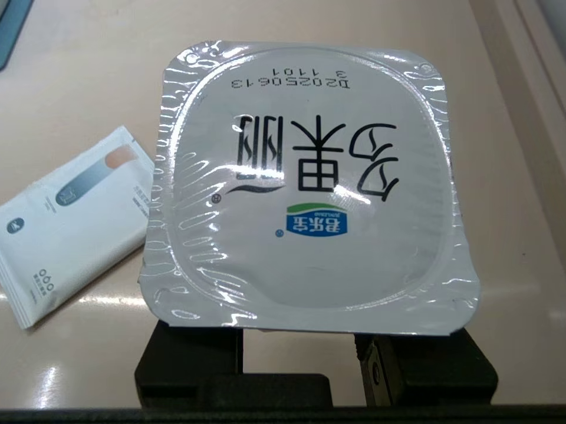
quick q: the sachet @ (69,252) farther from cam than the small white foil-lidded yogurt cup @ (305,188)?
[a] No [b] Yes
b
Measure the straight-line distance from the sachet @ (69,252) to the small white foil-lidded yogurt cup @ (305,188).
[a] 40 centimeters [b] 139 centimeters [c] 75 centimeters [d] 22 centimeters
d
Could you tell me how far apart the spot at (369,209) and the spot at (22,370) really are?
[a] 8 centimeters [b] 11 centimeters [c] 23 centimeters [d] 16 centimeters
c
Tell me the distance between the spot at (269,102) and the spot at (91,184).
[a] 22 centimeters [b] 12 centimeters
a
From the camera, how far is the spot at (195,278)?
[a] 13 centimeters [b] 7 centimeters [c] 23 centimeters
b
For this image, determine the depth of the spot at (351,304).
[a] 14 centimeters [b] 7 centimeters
b
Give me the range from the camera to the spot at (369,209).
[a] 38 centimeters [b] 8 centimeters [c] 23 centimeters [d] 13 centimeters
b
